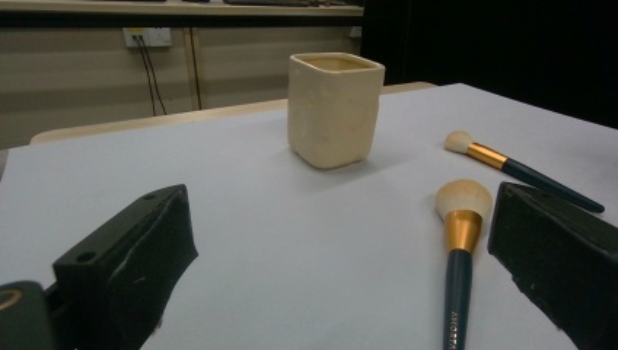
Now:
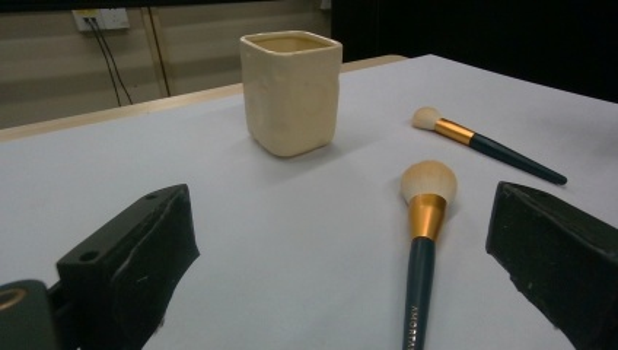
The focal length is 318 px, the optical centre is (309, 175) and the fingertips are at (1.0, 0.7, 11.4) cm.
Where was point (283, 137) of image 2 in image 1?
[324, 150]
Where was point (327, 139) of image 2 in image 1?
[363, 154]
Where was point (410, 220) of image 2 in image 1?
[446, 234]
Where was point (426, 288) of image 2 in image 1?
[465, 297]
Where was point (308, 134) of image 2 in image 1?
[347, 148]
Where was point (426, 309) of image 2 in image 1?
[465, 317]
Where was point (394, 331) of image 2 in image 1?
[432, 337]
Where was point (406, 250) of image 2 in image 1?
[443, 261]
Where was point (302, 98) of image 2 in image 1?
[345, 113]
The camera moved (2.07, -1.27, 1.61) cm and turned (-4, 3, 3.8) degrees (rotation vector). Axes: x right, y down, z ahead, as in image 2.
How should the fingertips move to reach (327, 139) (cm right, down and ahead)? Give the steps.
Same point in image 1: (363, 154)
Lens distortion: small
With the camera's turn undone = (363, 154) rotated by (4, -3, -3.8) degrees = (344, 129)
Parallax in x = 344 - 327 = 17 px
Pixels from centre = 344 - 309 = 35 px
Depth = (focal length × move right - pixels from centre × move ahead) / parallax = (318 × 2.07 - 35 × 1.61) / 17 = (658.26 - 56.35) / 17 = 601.91 / 17 = 35.4 cm
Right of the camera = (x - centre x) × depth / focal length = (327 - 309) × 35.4 / 318 = 2.0 cm
Down from the camera = (y - centre y) × depth / focal length = (139 - 175) × 35.4 / 318 = -4.0 cm
From the fingertips = (right, down, depth) - fingertips = (2.0, -4.0, 35.4) - (1.0, 0.7, 11.4) = (1.0, -4.7, 24.0) cm
Would the fingertips close on that exact spot? no
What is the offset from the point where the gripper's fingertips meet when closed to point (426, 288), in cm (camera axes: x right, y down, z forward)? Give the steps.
Same point in image 1: (465, 297)
Lens distortion: small
With the camera's turn undone = (465, 297) rotated by (4, -3, -3.8) degrees = (448, 260)
Parallax in y = 260 - 288 = -28 px
Pixels from centre = 260 - 175 = 85 px
Depth = (focal length × move down - pixels from centre × move ahead) / parallax = (318 × (-1.27) - 85 × 1.61) / (-28) = (-403.86 - 136.85) / (-28) = -540.71 / (-28) = 19.3 cm
Right of the camera = (x - centre x) × depth / focal length = (426 - 309) × 19.3 / 318 = 7.1 cm
Down from the camera = (y - centre y) × depth / focal length = (288 - 175) × 19.3 / 318 = 6.9 cm
From the fingertips = (right, down, depth) - fingertips = (7.1, 6.9, 19.3) - (1.0, 0.7, 11.4) = (6.1, 6.2, 7.9) cm
Would the fingertips close on that exact spot? no
